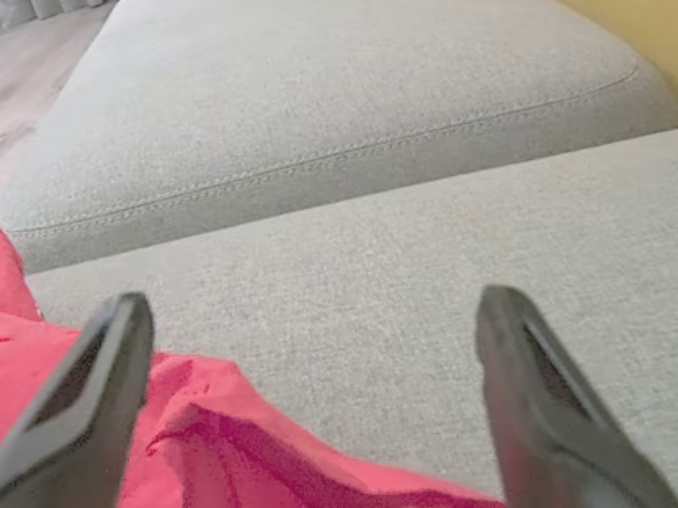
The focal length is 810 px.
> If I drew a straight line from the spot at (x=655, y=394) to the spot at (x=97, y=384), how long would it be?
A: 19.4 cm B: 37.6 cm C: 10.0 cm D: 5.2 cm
A: 19.4 cm
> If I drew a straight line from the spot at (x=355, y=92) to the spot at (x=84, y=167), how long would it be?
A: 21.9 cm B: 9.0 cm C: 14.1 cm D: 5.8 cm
A: 21.9 cm
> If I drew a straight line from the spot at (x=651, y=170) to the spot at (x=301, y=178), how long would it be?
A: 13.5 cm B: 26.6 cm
B: 26.6 cm
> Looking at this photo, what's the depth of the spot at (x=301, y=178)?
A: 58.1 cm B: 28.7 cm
A: 58.1 cm
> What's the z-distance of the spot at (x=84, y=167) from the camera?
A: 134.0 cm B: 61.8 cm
B: 61.8 cm
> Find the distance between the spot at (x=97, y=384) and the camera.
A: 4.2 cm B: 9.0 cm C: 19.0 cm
B: 9.0 cm
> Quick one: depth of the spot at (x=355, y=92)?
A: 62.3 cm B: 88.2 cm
A: 62.3 cm
